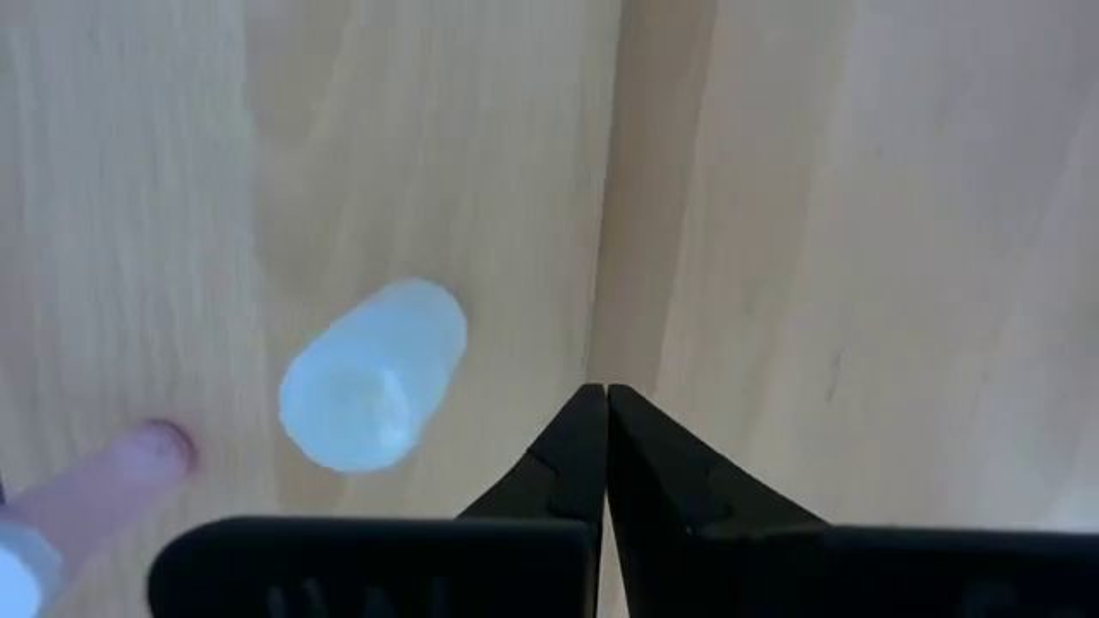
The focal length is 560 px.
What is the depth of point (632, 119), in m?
0.201
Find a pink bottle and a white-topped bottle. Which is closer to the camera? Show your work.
Pink bottle: pixel (66, 515), depth ≈ 14.1 cm
White-topped bottle: pixel (368, 376), depth ≈ 12.0 cm
Compare the depths: 12.0 < 14.1
Closer to the camera: white-topped bottle
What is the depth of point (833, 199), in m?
0.211
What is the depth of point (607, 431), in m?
0.083
